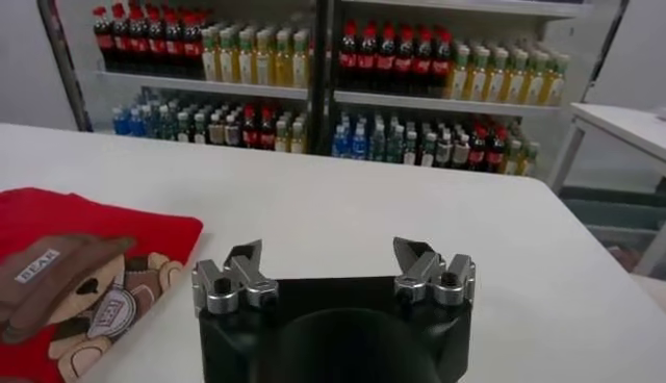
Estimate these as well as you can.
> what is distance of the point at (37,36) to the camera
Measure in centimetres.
About 196 cm.
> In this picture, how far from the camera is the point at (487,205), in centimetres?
About 54 cm.
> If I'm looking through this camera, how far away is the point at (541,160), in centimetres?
About 145 cm.
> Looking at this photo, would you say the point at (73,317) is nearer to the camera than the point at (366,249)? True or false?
True.
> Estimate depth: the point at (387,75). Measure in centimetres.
About 136 cm.
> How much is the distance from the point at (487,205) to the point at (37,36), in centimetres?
About 258 cm.
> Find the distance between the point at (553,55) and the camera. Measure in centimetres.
About 128 cm.
